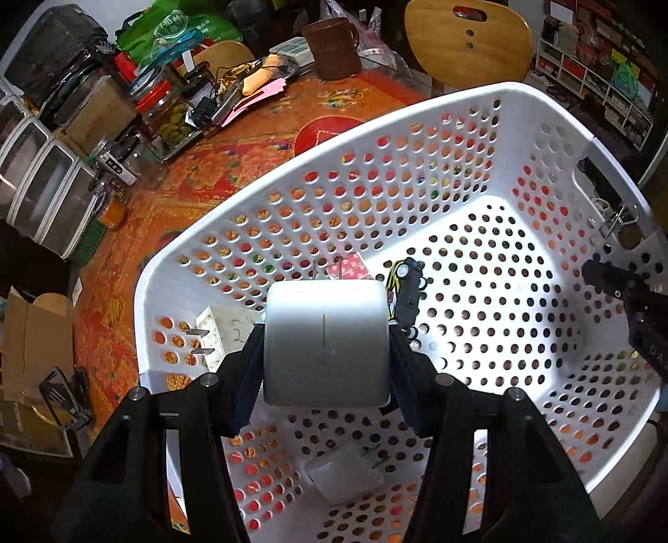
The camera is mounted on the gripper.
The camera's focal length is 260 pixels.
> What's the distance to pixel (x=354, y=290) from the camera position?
11 cm
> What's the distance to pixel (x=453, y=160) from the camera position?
17 cm
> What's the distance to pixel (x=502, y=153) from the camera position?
16 cm
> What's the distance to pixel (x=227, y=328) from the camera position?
16 cm
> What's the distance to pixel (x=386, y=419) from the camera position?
17 cm
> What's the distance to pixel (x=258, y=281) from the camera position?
19 cm
